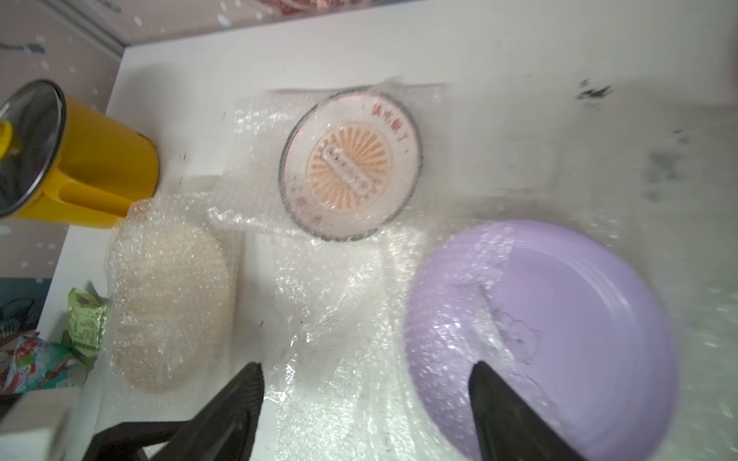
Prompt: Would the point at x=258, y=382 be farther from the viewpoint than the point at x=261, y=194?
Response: No.

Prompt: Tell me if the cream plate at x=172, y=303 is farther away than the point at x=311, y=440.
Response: Yes.

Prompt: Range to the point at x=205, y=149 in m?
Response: Roughly 0.402 meters.

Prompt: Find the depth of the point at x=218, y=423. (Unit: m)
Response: Roughly 0.069 meters.

